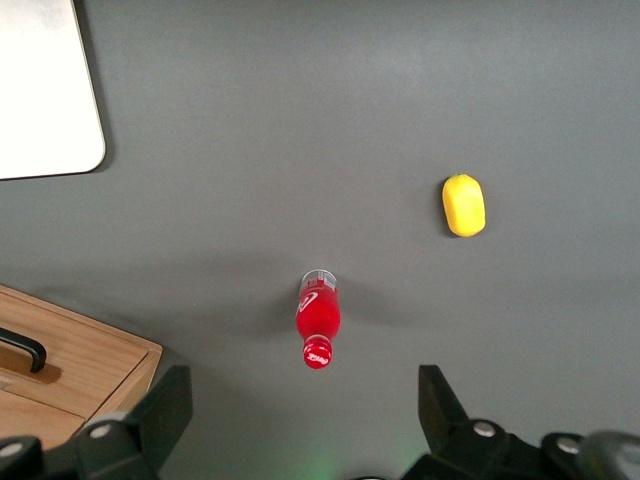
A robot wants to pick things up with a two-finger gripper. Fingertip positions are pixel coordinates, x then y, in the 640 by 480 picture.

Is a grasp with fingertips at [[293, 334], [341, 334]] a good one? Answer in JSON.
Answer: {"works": true}

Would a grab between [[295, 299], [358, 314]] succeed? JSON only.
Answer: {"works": false, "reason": "misses"}

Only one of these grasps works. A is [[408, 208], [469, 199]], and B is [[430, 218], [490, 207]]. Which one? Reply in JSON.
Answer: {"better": "B", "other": "finger_hits_object"}

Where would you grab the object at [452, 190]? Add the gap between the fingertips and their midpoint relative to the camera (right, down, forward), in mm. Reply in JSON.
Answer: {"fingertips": [[448, 236], [472, 171]], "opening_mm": 89, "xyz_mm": [178, -47, 506]}

